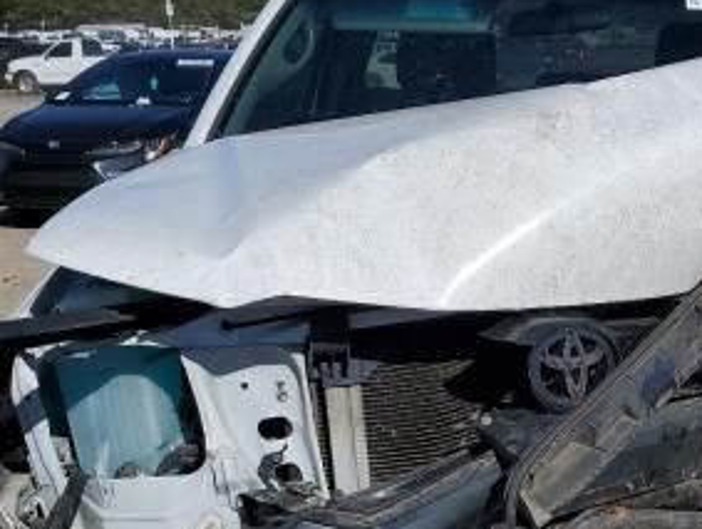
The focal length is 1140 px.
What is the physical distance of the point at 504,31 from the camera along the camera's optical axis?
3.57 metres

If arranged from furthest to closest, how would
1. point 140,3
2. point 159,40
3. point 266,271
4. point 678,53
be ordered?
point 140,3, point 159,40, point 678,53, point 266,271

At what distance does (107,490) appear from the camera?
2382 mm

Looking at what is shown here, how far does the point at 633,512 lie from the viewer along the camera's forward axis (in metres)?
2.08

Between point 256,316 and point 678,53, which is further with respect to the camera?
point 678,53

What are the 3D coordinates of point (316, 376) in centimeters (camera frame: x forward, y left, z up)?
(230, 7, -22)

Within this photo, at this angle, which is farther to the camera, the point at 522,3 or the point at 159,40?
the point at 159,40

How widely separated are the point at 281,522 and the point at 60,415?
2.21 ft

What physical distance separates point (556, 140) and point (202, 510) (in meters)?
1.05

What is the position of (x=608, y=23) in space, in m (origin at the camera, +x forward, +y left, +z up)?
(3.60, -0.81, 0.75)

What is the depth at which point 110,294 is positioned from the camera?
267 centimetres

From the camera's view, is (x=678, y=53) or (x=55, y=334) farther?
(x=678, y=53)

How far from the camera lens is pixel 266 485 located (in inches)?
91.4

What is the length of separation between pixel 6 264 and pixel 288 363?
291 inches

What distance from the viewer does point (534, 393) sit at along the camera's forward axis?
7.26ft

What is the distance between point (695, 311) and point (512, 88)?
1.31m

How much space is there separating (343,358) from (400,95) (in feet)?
4.81

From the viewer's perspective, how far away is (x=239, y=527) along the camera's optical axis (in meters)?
2.35

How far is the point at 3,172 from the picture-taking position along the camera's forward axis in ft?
35.6

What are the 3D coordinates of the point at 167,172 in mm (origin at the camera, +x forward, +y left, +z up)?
(2865, 438, 216)

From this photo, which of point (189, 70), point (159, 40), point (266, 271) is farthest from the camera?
point (159, 40)

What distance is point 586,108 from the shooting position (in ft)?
7.92

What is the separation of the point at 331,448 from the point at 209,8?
81103 mm
